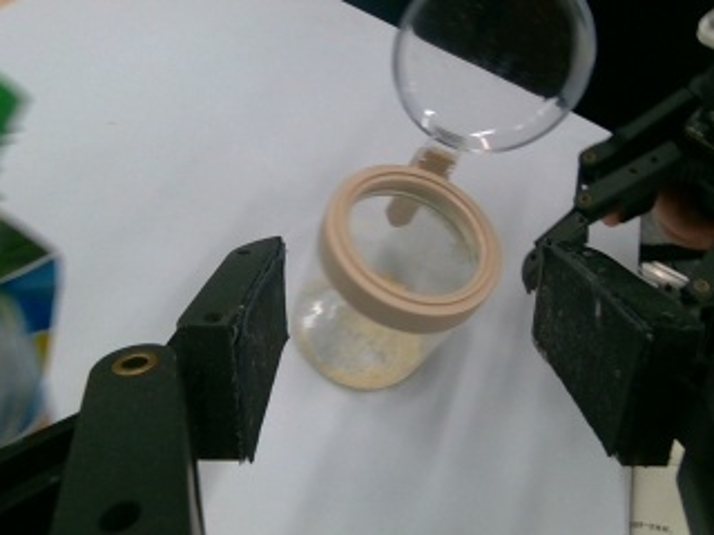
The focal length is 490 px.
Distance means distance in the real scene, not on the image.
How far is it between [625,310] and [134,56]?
37.9cm

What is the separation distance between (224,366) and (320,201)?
0.846ft

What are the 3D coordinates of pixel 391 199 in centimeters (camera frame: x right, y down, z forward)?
(1.7, -3.3, 23.3)

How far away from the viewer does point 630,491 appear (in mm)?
272

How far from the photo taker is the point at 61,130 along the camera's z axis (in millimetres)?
300

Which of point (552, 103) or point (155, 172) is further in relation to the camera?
point (155, 172)

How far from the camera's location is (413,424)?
259 millimetres

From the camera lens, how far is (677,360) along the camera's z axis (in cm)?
6.9

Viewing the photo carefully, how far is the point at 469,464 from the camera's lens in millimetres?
255

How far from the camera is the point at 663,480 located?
0.853 ft

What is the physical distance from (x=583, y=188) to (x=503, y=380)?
0.399ft

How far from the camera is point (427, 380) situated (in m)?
0.28

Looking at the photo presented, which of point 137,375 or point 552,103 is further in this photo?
point 552,103

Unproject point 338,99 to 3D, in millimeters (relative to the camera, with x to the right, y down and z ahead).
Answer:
(-15, -134, 386)

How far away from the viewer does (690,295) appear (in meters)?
0.19

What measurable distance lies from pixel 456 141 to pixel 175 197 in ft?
0.57

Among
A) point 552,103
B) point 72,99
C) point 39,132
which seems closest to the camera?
point 552,103

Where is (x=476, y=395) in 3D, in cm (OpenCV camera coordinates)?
(6.9, 7.4, 27.8)

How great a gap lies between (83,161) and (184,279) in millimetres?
102

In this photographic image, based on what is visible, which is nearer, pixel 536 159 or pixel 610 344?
pixel 610 344

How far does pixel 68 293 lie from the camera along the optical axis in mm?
248

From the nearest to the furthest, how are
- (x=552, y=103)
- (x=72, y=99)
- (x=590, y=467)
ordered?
1. (x=552, y=103)
2. (x=590, y=467)
3. (x=72, y=99)

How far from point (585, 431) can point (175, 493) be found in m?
0.29
